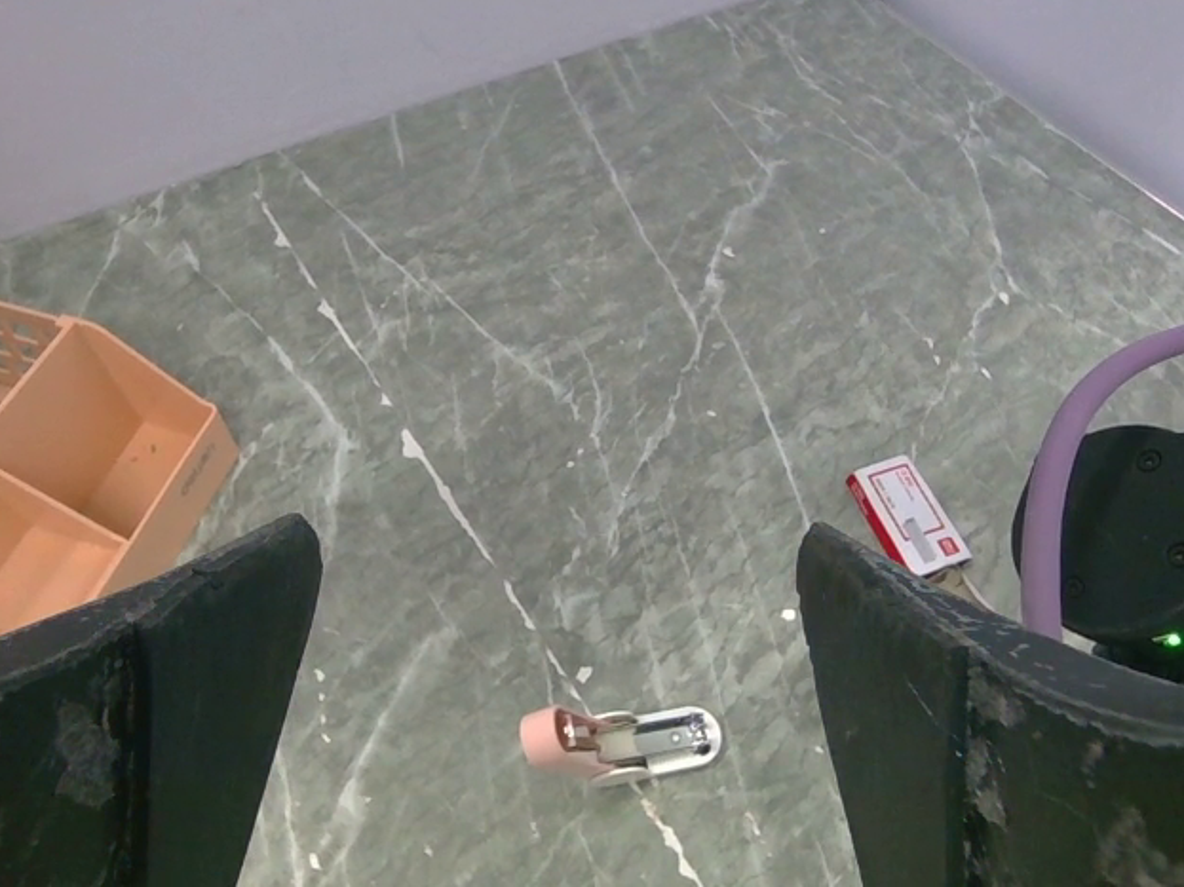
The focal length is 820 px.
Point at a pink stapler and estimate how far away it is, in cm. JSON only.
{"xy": [616, 749], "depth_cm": 36.8}
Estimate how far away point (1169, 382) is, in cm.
53.5
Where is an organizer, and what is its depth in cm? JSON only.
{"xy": [38, 511], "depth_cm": 38.1}
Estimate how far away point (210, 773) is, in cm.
10.6
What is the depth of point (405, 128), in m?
0.629
